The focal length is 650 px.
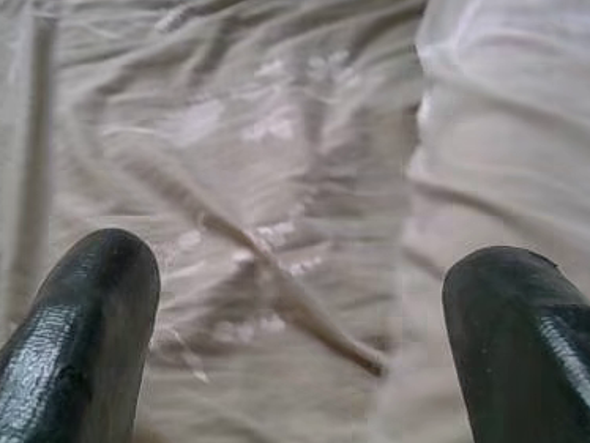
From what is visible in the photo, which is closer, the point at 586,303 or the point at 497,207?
the point at 586,303

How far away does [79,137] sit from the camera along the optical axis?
0.530 meters

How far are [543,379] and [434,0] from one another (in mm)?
529

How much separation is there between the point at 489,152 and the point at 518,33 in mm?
113

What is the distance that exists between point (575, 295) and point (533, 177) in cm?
27.5

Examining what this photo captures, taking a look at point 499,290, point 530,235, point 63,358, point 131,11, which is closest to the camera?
point 63,358

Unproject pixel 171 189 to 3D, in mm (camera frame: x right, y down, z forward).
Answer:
(-97, -24, 487)

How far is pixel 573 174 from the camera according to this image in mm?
336

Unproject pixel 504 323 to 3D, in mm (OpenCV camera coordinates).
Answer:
(28, 14, 84)

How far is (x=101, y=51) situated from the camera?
23.70 inches

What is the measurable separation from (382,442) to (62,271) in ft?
0.773

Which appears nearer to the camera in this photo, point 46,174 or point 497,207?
point 497,207

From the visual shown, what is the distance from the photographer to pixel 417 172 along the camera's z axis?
383mm

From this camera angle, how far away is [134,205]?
1.574 feet

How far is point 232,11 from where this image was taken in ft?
2.073

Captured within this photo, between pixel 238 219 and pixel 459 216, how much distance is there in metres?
0.180

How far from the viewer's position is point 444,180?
0.359 m

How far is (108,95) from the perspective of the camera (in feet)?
1.846

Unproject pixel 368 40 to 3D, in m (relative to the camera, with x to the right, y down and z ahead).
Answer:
(0.068, -0.170, 0.598)

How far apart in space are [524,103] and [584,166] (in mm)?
59

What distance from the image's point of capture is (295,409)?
14.80 inches

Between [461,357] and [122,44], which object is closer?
[461,357]

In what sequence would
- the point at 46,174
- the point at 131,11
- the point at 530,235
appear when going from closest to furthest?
the point at 530,235 → the point at 46,174 → the point at 131,11
